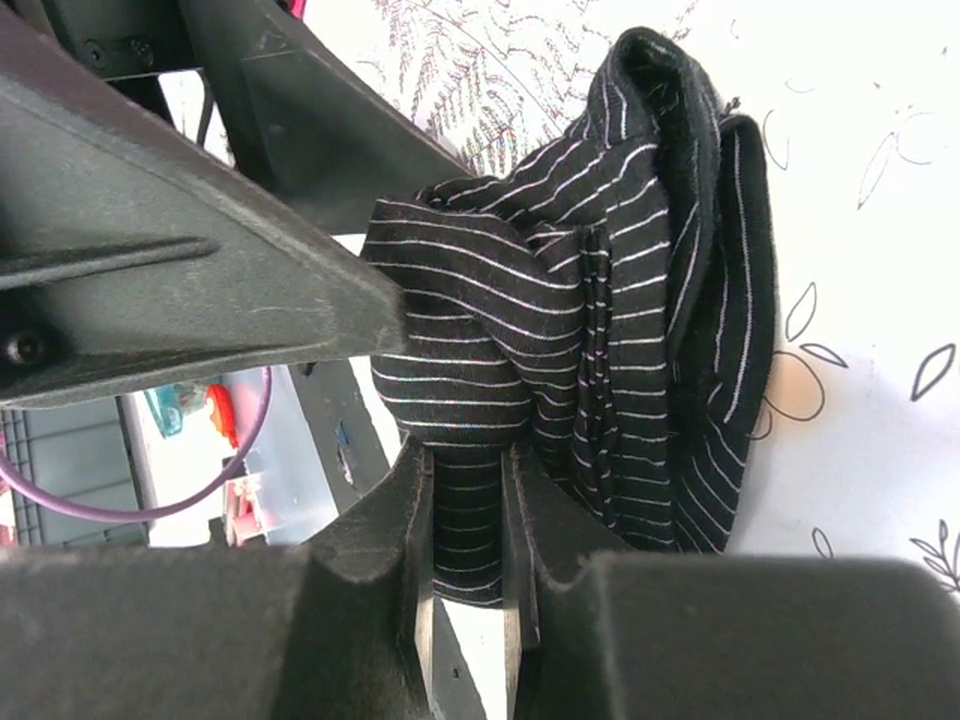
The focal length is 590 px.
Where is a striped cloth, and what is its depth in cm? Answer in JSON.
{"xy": [588, 288], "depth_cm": 11.4}
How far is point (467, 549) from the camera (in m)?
0.134
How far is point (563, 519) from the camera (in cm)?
8.8
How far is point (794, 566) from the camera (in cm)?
3.3
